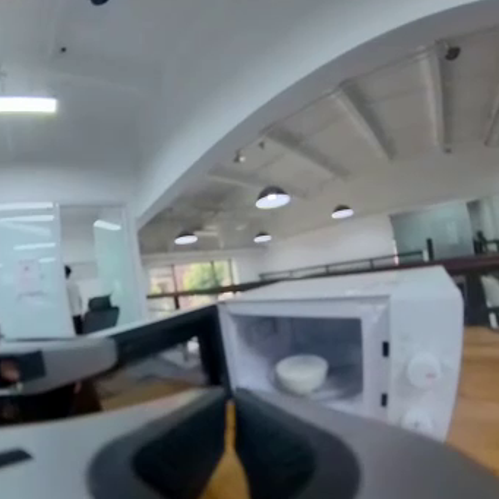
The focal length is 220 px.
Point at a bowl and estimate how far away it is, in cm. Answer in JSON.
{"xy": [303, 373], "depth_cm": 38.1}
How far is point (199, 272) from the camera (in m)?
5.463
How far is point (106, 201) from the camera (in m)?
2.757
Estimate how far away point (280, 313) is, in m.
0.372
